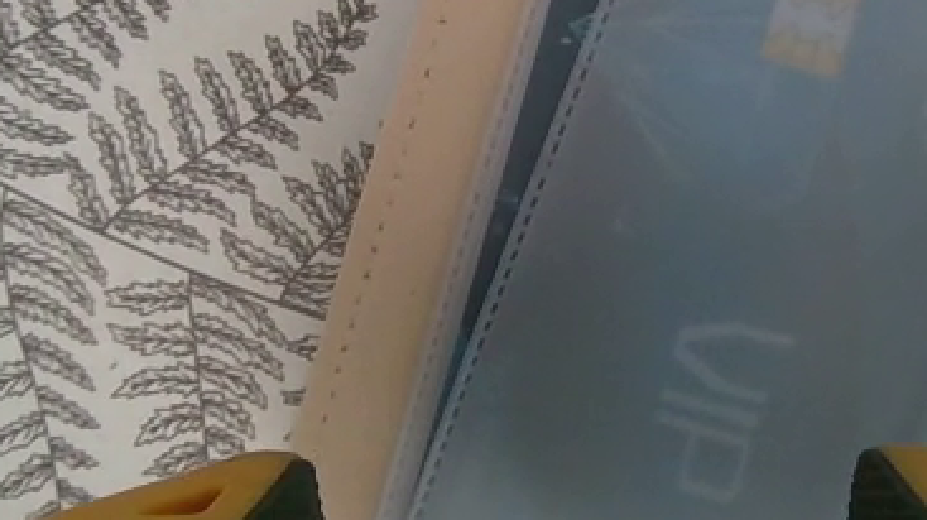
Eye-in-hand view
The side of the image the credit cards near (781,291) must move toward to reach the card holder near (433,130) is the left.
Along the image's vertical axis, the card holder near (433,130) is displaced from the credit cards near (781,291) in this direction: up.
